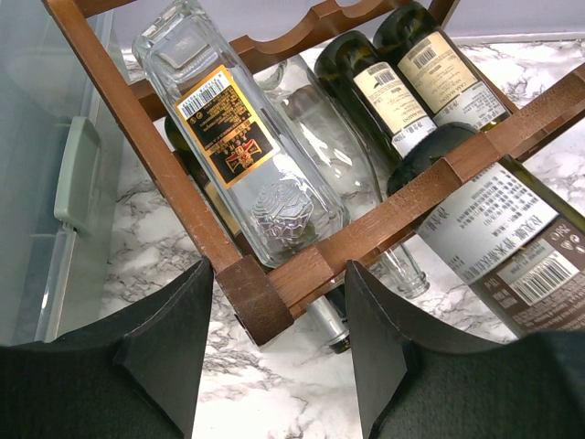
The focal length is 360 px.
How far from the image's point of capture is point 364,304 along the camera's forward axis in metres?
0.10

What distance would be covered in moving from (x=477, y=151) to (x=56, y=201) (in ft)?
0.91

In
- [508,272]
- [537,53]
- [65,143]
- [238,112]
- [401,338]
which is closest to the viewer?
[401,338]

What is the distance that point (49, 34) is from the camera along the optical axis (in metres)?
0.28

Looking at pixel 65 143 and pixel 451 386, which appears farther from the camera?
pixel 65 143

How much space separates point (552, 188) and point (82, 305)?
0.56 m

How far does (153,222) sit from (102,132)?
4.35 inches

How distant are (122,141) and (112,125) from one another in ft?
0.18

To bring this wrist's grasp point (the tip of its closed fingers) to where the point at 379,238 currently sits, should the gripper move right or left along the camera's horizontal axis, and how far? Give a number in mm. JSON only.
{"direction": "right", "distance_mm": 44}

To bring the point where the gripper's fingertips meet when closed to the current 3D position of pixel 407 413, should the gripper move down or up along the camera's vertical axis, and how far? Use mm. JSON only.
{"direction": "down", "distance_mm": 18}

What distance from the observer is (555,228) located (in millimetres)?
182

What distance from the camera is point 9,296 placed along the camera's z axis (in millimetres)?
237

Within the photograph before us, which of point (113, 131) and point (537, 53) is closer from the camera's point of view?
point (113, 131)

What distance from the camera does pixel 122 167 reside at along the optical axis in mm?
422

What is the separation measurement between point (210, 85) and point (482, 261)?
20.5cm

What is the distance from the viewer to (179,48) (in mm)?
257

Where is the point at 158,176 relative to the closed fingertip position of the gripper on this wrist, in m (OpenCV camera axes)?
(-0.054, -0.040, 0.010)

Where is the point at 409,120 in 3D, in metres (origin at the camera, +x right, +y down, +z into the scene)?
(0.122, -0.112, 0.385)

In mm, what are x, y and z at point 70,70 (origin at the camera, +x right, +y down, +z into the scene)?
(-191, -130, 301)

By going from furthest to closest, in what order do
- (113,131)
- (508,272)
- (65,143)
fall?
(113,131) > (65,143) > (508,272)

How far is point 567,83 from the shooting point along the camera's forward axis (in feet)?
0.60

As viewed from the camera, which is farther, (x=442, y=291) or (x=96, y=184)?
(x=442, y=291)

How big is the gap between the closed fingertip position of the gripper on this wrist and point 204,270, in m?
0.03

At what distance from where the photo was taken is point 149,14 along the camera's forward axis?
45.0cm

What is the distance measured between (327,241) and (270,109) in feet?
0.42

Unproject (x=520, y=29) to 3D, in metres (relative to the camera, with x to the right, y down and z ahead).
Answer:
(0.356, -0.307, 0.559)

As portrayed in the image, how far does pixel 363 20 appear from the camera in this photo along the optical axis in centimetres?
37.1
